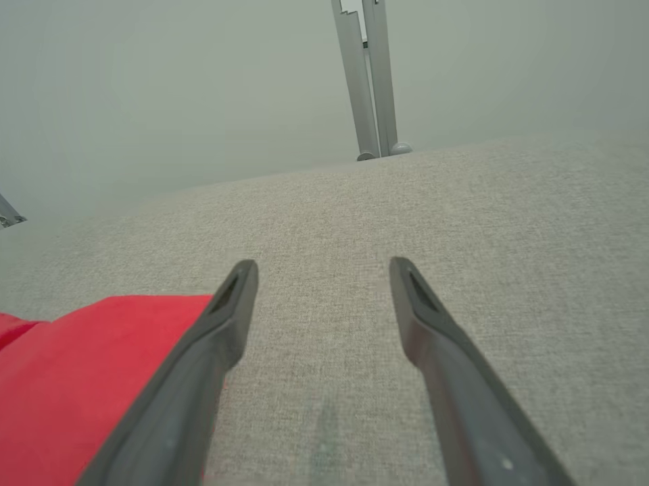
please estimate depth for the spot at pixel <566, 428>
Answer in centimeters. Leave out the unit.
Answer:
13.1
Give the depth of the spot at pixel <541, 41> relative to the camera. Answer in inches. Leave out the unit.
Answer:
19.7
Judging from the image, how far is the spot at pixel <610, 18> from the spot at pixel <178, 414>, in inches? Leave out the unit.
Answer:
27.4
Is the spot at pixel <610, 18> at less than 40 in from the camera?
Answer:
yes
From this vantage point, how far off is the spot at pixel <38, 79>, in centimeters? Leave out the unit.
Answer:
62.3
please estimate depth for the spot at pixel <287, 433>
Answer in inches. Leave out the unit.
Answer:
5.9
